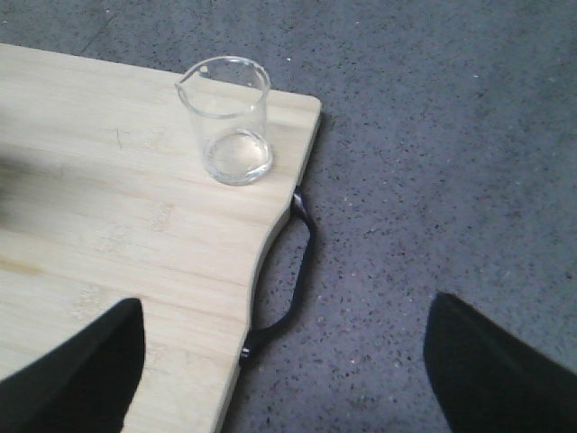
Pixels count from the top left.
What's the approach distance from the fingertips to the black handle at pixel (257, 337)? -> 0.085 m
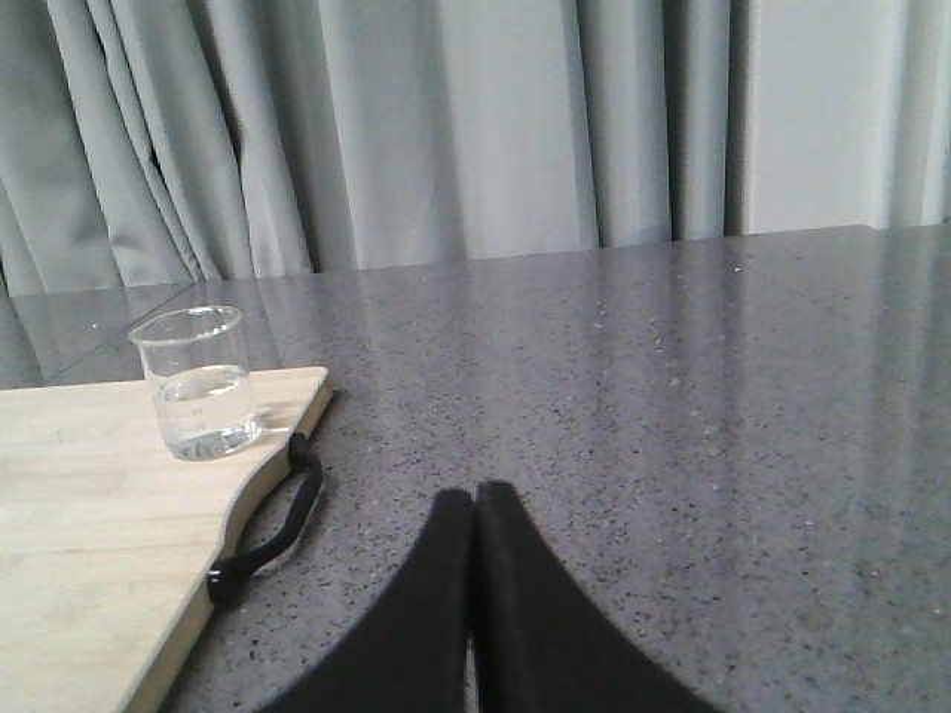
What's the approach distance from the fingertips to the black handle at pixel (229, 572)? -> 0.121 m
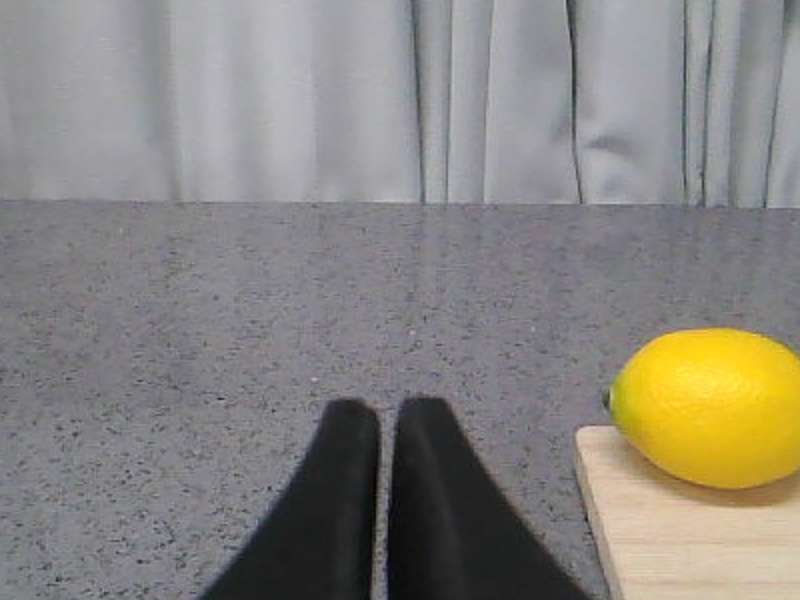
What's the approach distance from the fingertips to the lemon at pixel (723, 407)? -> 0.241 m
